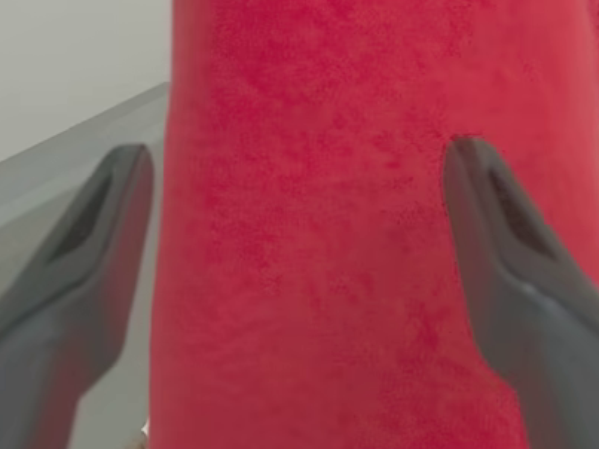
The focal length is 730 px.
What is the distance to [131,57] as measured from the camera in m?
0.929

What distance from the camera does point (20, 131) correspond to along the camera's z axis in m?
0.861

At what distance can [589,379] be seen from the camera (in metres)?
0.077

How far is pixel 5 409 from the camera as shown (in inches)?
2.87

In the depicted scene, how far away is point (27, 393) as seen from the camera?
2.96 inches

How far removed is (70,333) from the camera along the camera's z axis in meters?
0.084
